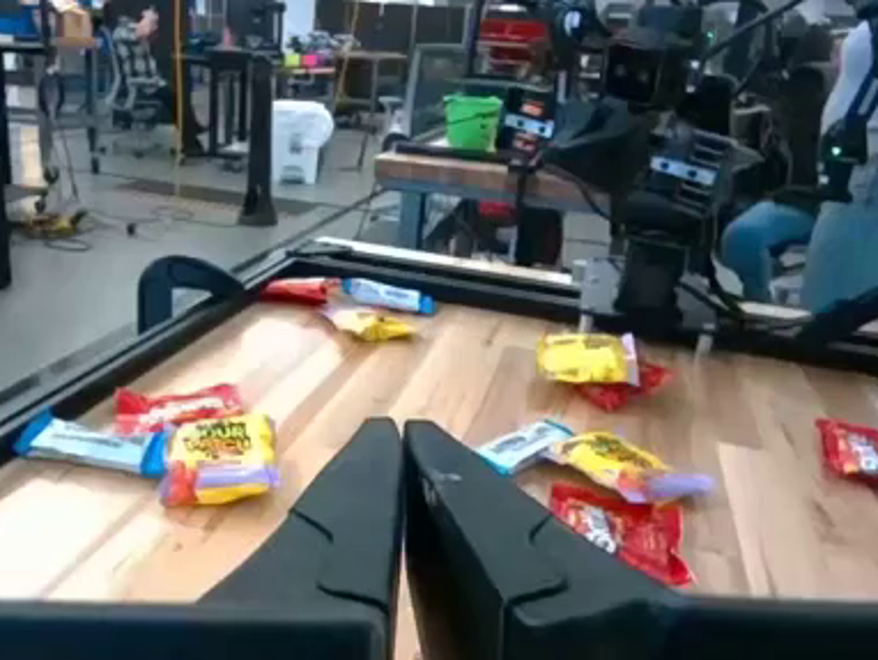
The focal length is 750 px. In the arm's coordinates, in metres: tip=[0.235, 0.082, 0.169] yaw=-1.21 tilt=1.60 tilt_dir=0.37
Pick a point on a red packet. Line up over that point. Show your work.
Red packet: at (633, 530)
Going straight down, the gripper lands: below the image
Gap right in the image ≈ 0.155 m
Gap up in the image ≈ 0.247 m
Image right, in the arm's axes = (cos(yaw), sin(yaw)) = (cos(-1.21), sin(-1.21)) = (0.353, -0.936)
Image up, in the arm's axes = (-sin(yaw), cos(yaw)) = (0.936, 0.353)
Move = gap right * image right + gap up * image up = 0.155 * (0.353, -0.936) + 0.247 * (0.936, 0.353) = (0.286, -0.058) m
New position = tip + move = (0.235, 0.082) + (0.286, -0.058) = (0.521, 0.024) m
Distance to move = sqrt(0.286^2 + (-0.058)^2) = 0.292 m
Lined up before the move (within 0.02 m)? 0.292 >= 0.02, so no
